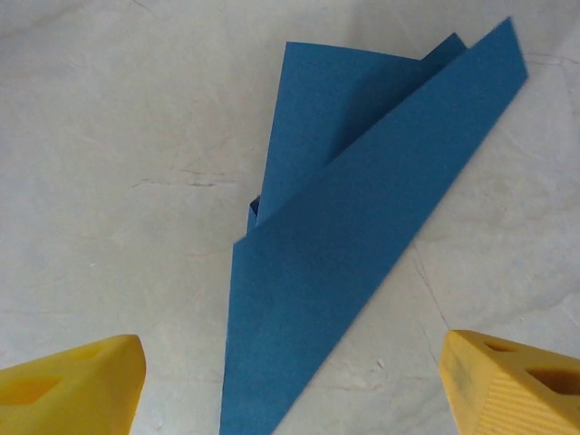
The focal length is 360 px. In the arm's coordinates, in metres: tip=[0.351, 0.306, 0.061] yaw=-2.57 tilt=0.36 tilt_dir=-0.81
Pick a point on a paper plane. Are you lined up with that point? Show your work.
Paper plane: at (344, 246)
Where the gripper would land: (297, 313)
Gap right in the image ~ 0.016 m
Gap up in the image ~ 0.023 m
Image right, in the arm's axes = (cos(yaw), sin(yaw)) = (cos(-2.57), sin(-2.57)) = (-0.841, -0.541)
Image up, in the arm's axes = (-sin(yaw), cos(yaw)) = (0.541, -0.841)
Move = gap right * image right + gap up * image up = 0.016 * (-0.841, -0.541) + 0.023 * (0.541, -0.841) = (-0.001, -0.028) m
Target = tip + move = (0.351, 0.306) + (-0.001, -0.028) = (0.350, 0.278) m
Distance to move = sqrt((-0.001)**2 + (-0.028)**2) = 0.028 m
Lined up (within 0.02 m)? 0.028 >= 0.02, so no
